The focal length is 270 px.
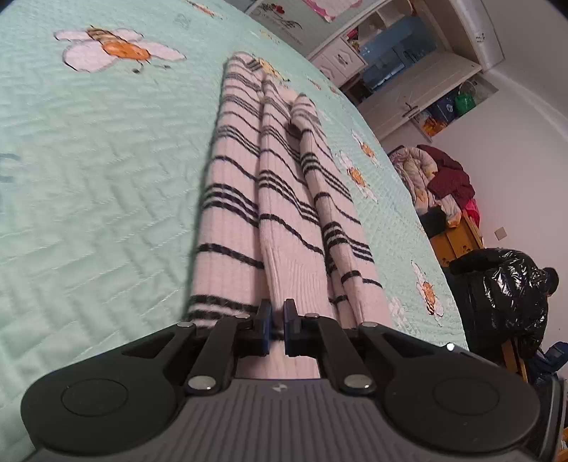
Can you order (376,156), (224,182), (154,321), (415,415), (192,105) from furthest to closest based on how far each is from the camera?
(376,156), (192,105), (224,182), (154,321), (415,415)

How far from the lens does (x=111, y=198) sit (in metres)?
0.14

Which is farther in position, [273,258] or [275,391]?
[273,258]

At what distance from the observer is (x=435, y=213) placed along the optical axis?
1.40 metres

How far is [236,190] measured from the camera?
202mm

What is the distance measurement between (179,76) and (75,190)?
22.3 cm

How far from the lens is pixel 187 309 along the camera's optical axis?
0.477 feet

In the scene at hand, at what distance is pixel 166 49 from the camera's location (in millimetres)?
288

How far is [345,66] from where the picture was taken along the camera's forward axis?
6.642 feet

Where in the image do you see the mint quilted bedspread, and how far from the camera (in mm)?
(88,178), 135 mm

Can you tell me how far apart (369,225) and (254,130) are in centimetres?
27.7

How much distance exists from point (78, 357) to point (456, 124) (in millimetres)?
2942

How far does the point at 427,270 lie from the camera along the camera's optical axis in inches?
25.93

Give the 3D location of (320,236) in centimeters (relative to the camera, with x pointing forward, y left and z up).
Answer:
(25.1, -3.5, -0.5)

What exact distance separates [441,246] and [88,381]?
5.576 ft

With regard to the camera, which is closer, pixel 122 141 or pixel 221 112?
pixel 122 141

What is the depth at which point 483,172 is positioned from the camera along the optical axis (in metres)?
1.75

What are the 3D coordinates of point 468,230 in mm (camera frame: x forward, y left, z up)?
(1300, -1096, 13)
